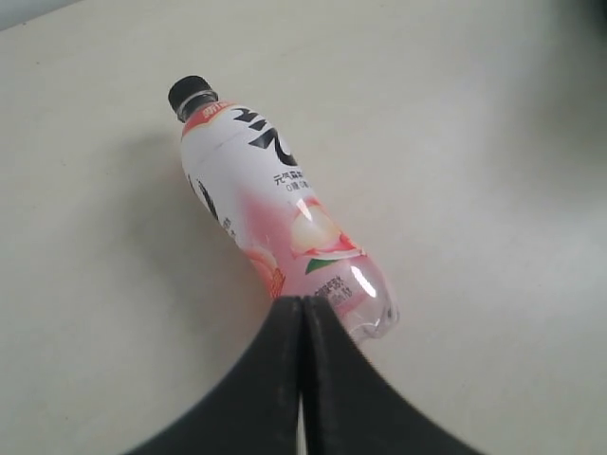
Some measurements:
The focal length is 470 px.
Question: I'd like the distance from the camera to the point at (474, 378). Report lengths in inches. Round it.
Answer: 12 in.

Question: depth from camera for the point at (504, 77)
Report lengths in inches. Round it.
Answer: 18 in.

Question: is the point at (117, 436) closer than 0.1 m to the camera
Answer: No.

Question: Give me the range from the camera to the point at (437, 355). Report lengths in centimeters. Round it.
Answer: 31 cm.

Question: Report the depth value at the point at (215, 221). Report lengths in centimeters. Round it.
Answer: 32 cm.

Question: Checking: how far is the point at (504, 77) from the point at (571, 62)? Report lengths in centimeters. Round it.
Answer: 9 cm.

